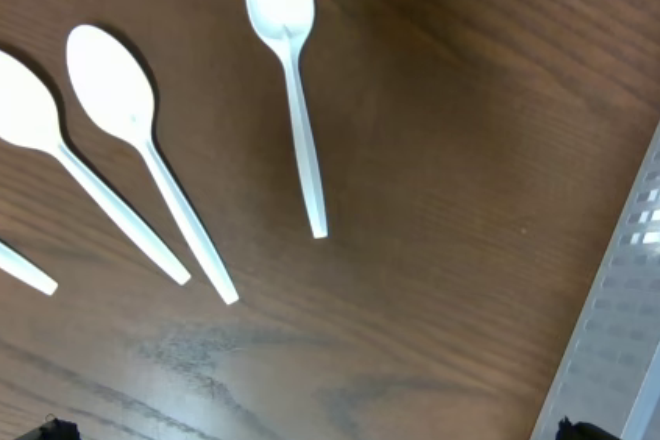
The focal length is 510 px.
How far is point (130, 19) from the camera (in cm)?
28.3
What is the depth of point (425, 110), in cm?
29.8
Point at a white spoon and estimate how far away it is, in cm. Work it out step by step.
Pixel: (111, 83)
Edge pixels: (76, 27), (238, 297)
Span in the image = sqrt((238 - 76)**2 + (297 - 27)**2) = 315 px
Real span ~ 17.0 cm
Distance from the camera = focal length * real span / span in the image = 510 * 17.0 / 315 = 27.5 cm
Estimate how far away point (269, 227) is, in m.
0.293
